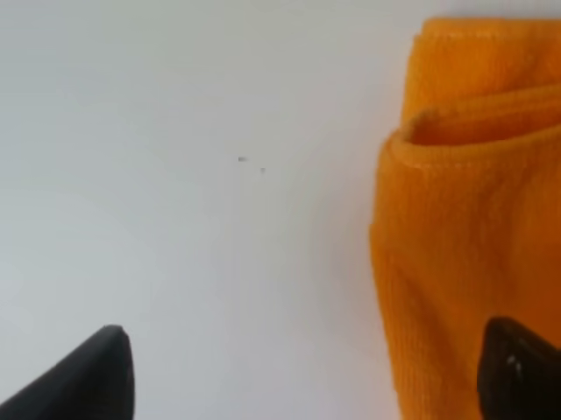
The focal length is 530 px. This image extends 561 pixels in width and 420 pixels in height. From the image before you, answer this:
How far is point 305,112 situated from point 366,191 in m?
0.038

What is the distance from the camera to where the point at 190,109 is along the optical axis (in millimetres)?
207

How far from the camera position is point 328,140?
0.203 meters

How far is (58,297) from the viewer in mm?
214

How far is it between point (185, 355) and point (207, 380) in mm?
13

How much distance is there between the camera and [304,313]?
0.205 metres

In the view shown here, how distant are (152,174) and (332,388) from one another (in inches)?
4.27

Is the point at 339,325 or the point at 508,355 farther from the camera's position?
the point at 339,325

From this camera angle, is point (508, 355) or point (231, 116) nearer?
point (508, 355)

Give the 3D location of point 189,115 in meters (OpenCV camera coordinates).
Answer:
(-0.035, -0.036, 0.207)

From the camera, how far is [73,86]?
0.693 ft

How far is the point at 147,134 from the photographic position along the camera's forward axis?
209mm

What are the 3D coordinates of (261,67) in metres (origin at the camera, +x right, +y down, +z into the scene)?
(-0.007, -0.054, 0.204)

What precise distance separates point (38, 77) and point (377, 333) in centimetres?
16.6

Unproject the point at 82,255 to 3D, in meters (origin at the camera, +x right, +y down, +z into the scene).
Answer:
(-0.078, 0.019, 0.213)

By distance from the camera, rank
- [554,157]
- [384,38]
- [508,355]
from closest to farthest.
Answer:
[508,355]
[554,157]
[384,38]

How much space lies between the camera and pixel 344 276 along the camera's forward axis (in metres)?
0.204

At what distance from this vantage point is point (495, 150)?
0.165 meters

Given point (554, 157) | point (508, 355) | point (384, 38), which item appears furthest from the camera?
point (384, 38)

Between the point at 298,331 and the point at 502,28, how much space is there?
12.8 centimetres

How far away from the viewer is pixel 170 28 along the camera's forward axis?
0.207 meters

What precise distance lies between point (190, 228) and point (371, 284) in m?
0.073

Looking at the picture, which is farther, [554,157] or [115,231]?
[115,231]
